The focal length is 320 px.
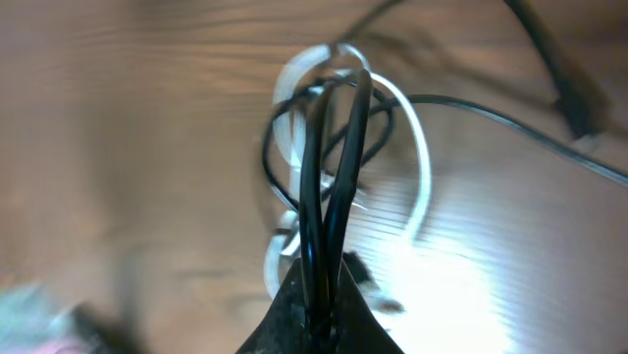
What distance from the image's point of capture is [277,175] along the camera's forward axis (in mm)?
263

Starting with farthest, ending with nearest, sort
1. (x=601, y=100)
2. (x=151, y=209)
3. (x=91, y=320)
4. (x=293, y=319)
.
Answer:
1. (x=91, y=320)
2. (x=151, y=209)
3. (x=601, y=100)
4. (x=293, y=319)

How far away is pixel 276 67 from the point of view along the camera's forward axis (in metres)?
0.246

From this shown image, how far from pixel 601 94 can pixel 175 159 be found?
0.339 m

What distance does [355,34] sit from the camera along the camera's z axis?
20.8cm

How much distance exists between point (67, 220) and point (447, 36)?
62.3 centimetres

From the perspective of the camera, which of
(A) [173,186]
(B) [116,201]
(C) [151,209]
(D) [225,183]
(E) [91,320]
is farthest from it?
(E) [91,320]

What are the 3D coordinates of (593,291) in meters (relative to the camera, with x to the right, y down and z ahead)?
(0.144, 0.059, 0.161)

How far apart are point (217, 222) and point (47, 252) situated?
0.520 m

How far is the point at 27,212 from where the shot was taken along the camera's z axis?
0.640 m

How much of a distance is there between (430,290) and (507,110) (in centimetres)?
11.9

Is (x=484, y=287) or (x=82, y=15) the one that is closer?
(x=484, y=287)

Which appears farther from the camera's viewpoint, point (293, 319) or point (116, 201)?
point (116, 201)

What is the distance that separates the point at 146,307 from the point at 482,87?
46.3cm

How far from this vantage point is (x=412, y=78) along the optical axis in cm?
19.3

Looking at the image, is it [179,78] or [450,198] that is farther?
[179,78]

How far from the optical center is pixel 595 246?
0.158m

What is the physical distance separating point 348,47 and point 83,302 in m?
0.621

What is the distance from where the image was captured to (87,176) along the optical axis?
1.508ft

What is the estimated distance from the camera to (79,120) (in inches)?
17.53

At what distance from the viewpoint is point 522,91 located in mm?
164

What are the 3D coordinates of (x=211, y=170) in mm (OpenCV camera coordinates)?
(-96, -5, 307)

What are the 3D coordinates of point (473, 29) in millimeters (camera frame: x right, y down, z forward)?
(88, -79, 171)
